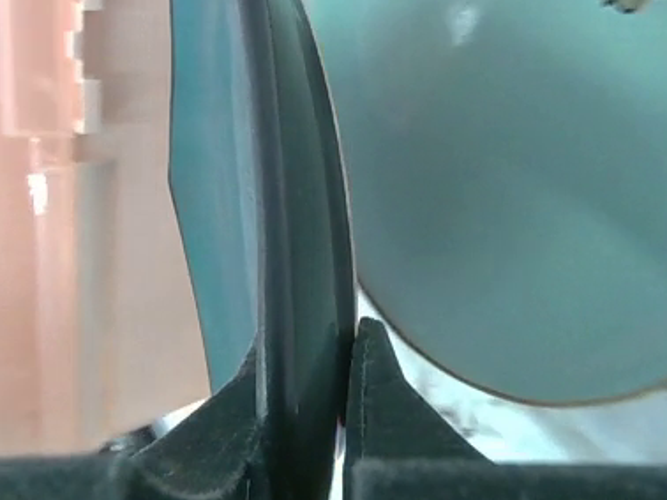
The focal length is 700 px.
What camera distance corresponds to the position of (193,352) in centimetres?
34.7

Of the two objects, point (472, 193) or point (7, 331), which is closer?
point (472, 193)

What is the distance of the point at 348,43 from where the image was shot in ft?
0.887

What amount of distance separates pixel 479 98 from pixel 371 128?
0.177 feet

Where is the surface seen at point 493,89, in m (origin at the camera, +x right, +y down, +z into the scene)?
(0.052, -0.052, 0.222)

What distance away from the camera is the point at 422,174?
25.1 centimetres

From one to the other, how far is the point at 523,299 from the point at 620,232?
1.52 inches

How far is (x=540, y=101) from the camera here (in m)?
0.208

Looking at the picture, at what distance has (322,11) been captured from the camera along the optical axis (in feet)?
0.899

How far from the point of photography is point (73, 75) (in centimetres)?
25.8

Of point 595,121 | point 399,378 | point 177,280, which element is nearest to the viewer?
point 399,378

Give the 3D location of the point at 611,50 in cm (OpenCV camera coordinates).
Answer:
(7.6, -5.5, 18.7)

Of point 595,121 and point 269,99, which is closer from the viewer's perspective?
point 269,99

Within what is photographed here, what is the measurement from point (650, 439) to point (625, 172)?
0.280 ft

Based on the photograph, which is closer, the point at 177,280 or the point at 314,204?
the point at 314,204

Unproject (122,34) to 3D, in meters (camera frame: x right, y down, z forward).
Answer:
(-0.079, -0.080, 0.260)

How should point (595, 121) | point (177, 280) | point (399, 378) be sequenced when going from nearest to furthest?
point (399, 378), point (595, 121), point (177, 280)

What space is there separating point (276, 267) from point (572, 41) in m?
0.135

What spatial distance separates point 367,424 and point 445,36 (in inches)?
7.01

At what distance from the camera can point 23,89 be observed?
10.14 inches

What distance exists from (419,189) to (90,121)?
0.127m

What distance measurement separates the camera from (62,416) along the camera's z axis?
1.073ft

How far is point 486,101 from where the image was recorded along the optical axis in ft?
0.737
